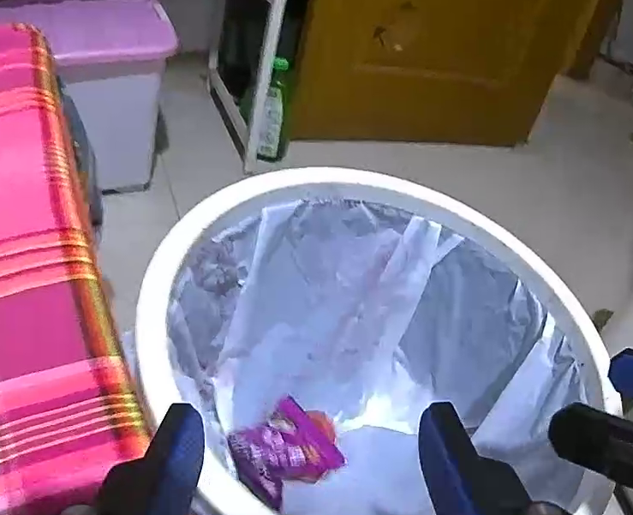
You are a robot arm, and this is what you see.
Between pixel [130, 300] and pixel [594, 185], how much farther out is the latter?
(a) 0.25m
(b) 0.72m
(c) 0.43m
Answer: (b) 0.72m
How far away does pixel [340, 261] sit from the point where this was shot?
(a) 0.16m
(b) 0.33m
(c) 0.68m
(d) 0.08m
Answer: (b) 0.33m
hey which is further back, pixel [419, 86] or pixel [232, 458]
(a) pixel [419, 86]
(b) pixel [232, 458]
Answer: (a) pixel [419, 86]
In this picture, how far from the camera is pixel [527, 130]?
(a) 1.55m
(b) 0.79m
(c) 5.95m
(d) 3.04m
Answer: (a) 1.55m
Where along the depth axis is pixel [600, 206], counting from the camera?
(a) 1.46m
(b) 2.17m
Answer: (a) 1.46m
